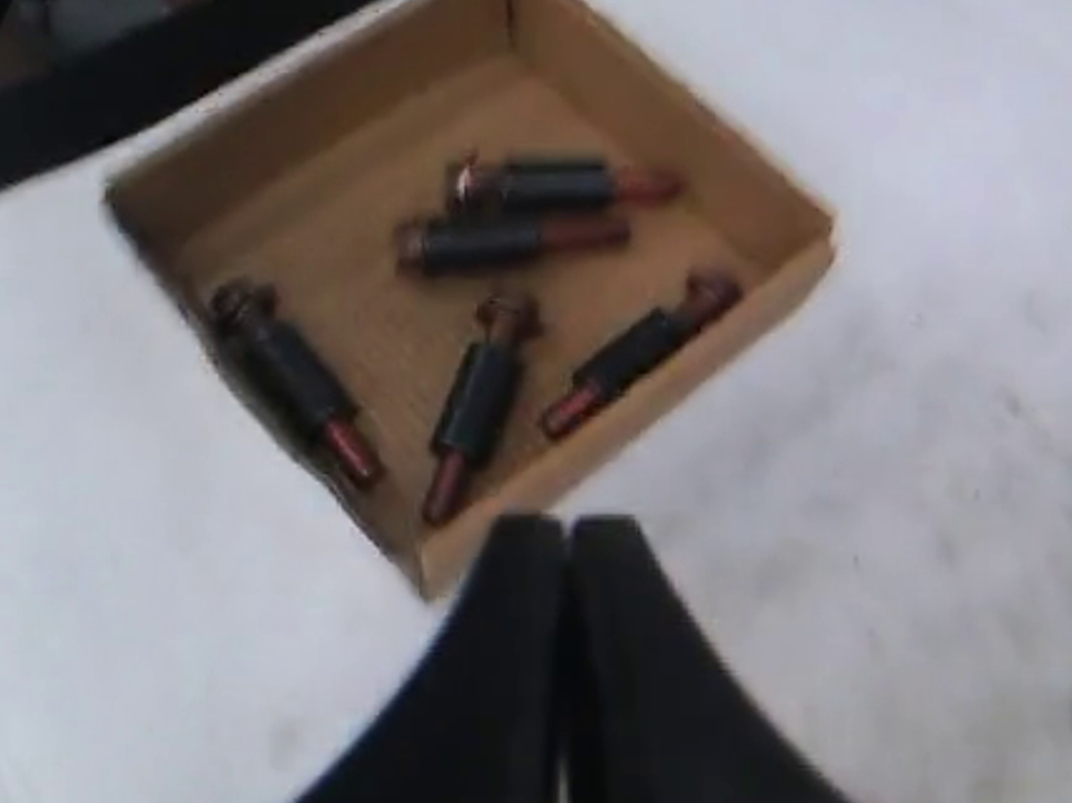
the cardboard box camera depth - 396 mm
estimated width of the cardboard box - 157 mm
